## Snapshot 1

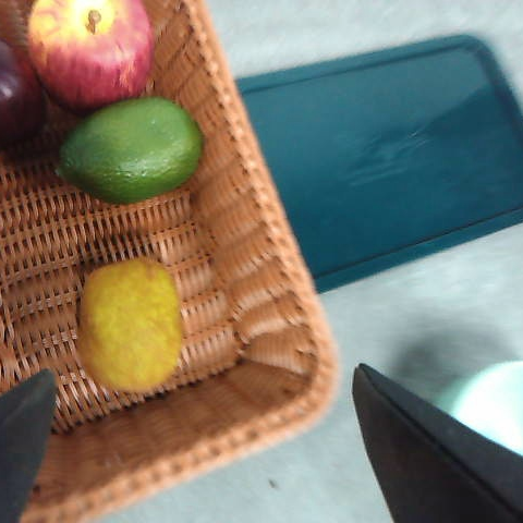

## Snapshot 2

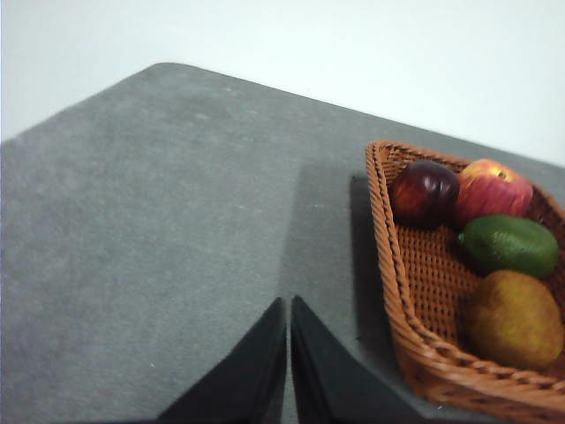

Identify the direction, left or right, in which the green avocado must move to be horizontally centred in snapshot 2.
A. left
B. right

A.

